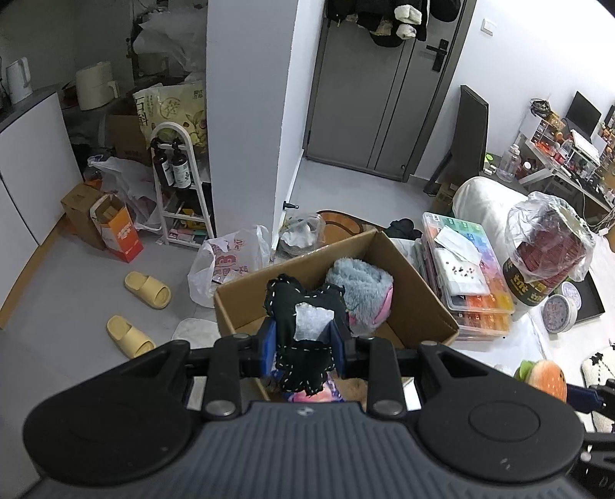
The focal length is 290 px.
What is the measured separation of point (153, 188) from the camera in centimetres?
107.5

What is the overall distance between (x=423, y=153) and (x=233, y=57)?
147.0 centimetres

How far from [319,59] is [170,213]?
1188 millimetres

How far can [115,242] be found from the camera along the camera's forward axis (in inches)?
40.82

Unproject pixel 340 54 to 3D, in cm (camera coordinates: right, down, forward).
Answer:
(20.5, -114.9, 131.9)

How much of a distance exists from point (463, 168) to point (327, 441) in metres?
1.738

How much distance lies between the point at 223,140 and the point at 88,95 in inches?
41.26

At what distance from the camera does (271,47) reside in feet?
1.995

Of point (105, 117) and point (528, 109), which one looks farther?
point (528, 109)

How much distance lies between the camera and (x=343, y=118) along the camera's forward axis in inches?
64.70

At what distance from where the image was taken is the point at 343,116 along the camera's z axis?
163.2 cm

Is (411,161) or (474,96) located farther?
(411,161)

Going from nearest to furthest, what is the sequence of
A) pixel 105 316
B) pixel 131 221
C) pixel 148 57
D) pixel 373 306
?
pixel 373 306, pixel 105 316, pixel 131 221, pixel 148 57

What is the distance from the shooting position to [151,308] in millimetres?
1039

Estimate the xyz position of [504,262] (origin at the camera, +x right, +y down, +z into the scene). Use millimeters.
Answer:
(345, 10, 405)

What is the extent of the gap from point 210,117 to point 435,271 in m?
0.780

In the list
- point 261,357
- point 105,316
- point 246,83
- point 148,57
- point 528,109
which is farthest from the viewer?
point 148,57

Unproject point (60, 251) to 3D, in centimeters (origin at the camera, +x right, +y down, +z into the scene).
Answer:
(-130.6, -2.8, 111.8)

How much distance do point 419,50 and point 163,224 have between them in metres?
1.629

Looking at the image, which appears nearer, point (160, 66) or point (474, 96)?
point (474, 96)

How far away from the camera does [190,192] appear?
3.459 feet

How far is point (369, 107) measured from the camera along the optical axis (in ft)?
5.084

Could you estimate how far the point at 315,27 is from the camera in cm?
97.1
